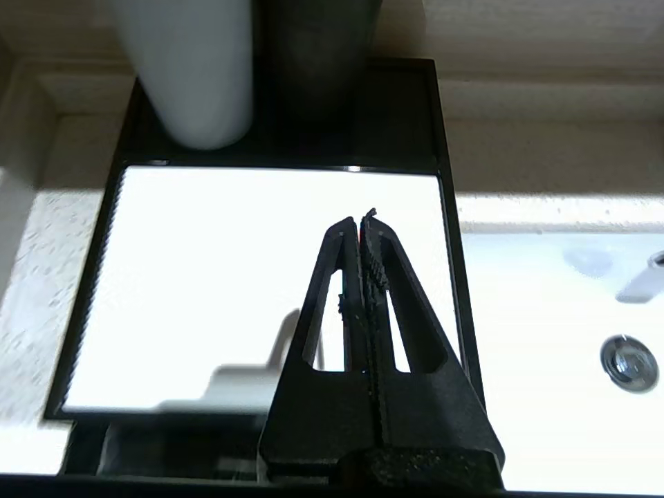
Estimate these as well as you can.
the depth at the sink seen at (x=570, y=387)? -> 44.1cm
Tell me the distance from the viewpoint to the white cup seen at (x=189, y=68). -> 24.2cm
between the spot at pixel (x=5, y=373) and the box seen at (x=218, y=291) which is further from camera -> the spot at pixel (x=5, y=373)
